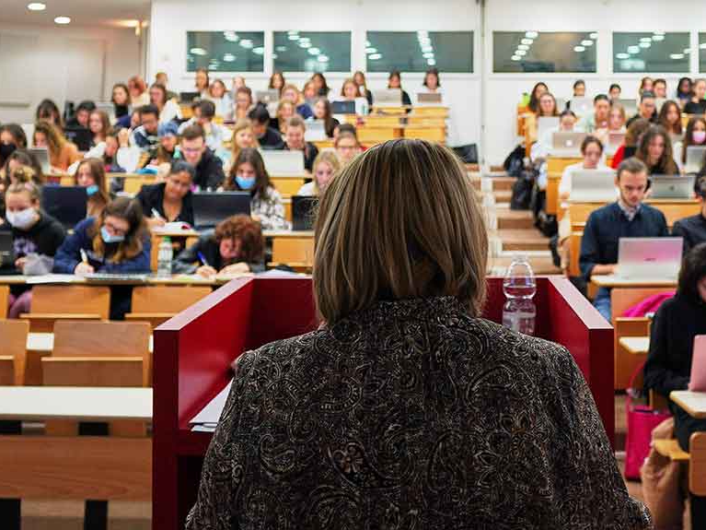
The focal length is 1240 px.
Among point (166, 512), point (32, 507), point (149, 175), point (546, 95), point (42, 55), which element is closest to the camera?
point (166, 512)

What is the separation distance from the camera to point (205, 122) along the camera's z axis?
11.7 meters

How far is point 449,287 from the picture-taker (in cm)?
130

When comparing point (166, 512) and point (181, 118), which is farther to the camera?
point (181, 118)

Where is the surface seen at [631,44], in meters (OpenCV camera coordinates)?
(3.96, -3.13, 17.31)

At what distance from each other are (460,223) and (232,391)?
30cm

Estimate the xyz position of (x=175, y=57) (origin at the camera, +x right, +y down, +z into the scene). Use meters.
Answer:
(-2.46, -2.90, 17.66)

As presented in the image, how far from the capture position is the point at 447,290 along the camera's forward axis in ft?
4.26

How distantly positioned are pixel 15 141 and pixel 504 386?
986 centimetres

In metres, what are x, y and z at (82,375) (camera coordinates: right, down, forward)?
(-0.93, 0.38, 4.40)

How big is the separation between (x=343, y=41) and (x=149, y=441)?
14.5 m

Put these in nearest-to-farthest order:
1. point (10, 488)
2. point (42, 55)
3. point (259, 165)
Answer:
point (10, 488), point (259, 165), point (42, 55)

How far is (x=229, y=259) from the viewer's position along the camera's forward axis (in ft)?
20.9

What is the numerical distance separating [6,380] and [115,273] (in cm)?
161

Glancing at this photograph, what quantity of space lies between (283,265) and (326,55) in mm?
11431

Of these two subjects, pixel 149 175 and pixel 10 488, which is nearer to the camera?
pixel 10 488

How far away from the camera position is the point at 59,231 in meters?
7.06

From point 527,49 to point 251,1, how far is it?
392cm

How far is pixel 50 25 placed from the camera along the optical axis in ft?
68.6

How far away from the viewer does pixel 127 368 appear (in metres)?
4.40

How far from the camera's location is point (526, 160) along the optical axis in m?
12.4

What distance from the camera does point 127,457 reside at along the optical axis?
3687 mm

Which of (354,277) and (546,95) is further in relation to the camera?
(546,95)
